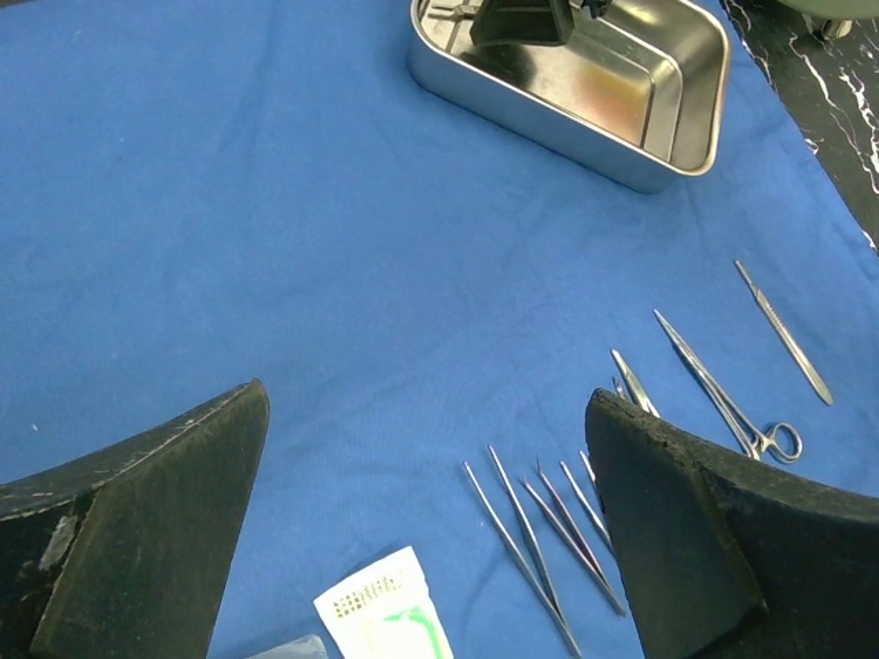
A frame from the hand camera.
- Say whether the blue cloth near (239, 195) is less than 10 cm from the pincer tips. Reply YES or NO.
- NO
